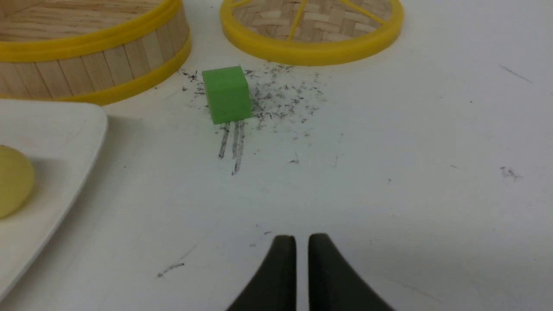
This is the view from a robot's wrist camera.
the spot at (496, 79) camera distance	38 cm
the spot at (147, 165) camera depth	30 cm
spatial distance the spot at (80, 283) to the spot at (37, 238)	4 cm
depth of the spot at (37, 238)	24 cm
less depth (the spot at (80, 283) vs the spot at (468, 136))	the spot at (80, 283)
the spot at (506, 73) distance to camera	39 cm
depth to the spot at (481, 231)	25 cm
